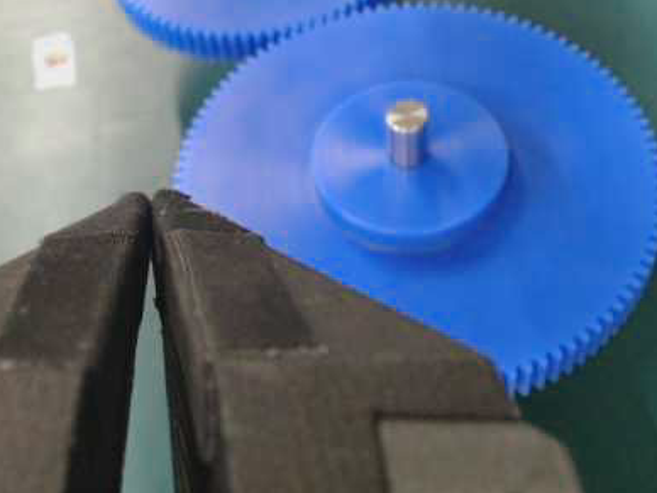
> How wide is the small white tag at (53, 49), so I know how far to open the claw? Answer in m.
0.018m
